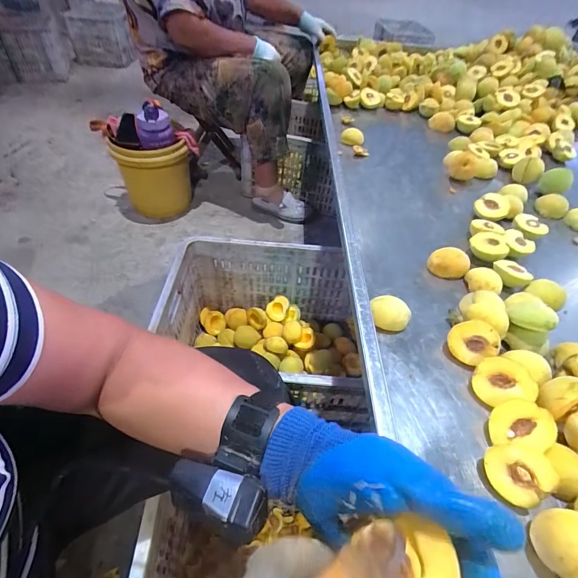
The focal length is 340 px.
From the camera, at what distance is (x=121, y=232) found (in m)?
1.217

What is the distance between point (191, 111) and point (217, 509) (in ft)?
4.585

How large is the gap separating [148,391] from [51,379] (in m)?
0.067

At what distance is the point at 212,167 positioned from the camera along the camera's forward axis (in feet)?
5.403

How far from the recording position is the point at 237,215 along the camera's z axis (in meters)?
1.340

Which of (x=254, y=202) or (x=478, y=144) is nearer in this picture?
(x=478, y=144)

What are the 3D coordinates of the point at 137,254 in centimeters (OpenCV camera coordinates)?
(-52.6, -11.8, 115.7)

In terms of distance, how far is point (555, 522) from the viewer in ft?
0.995

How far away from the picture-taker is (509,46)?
120.3 centimetres

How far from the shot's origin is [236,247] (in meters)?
0.805

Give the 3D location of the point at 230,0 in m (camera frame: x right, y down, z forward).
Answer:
(-0.218, -1.059, 1.288)

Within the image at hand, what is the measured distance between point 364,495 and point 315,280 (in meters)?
0.681

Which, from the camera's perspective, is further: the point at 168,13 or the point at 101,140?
the point at 101,140

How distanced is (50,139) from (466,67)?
2.014 m

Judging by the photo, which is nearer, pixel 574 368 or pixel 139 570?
pixel 139 570

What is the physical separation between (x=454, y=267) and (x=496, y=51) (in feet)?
3.595

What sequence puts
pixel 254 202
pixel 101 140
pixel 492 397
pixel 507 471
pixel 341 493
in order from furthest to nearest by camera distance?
pixel 101 140, pixel 254 202, pixel 492 397, pixel 507 471, pixel 341 493

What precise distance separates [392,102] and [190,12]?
25.82 inches

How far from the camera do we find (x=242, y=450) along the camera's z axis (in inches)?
9.52

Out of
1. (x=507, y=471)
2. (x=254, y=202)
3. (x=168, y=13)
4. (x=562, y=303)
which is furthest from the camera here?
(x=254, y=202)

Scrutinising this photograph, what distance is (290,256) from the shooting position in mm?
809

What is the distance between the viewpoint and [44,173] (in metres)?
1.535

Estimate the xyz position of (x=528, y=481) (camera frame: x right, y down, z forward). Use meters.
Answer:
(0.237, 0.191, 0.337)
